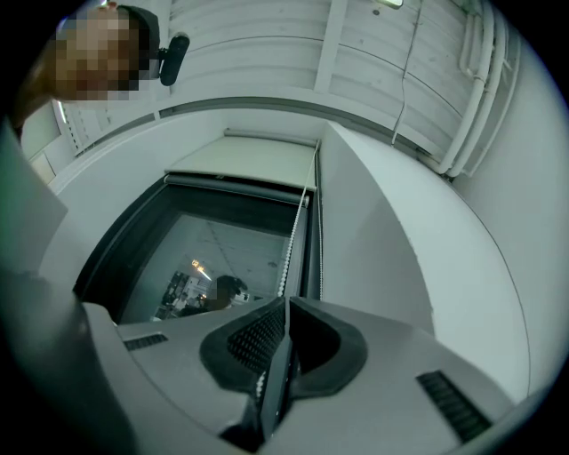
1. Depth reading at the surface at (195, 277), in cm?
28 cm
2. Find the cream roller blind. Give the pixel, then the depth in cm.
(249, 163), 62 cm
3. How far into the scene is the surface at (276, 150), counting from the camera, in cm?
76 cm
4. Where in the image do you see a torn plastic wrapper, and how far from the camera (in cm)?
no torn plastic wrapper in view
